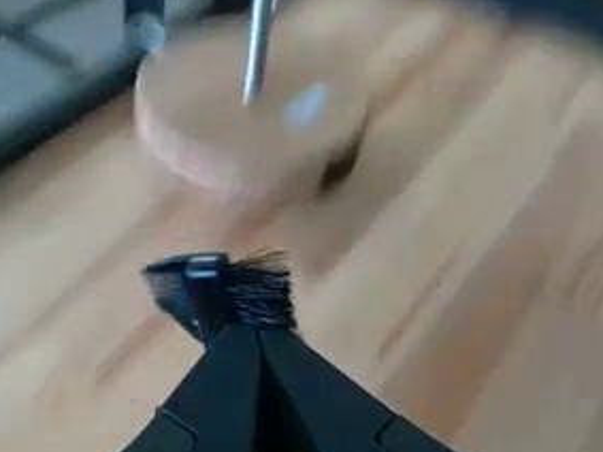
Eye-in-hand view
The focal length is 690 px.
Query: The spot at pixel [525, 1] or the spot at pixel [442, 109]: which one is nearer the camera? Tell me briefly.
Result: The spot at pixel [442, 109], by the look of it.
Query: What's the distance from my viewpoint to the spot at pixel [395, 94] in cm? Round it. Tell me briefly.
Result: The spot at pixel [395, 94] sits about 49 cm away.
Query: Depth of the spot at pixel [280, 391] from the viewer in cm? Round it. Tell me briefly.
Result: Somewhere near 8 cm.
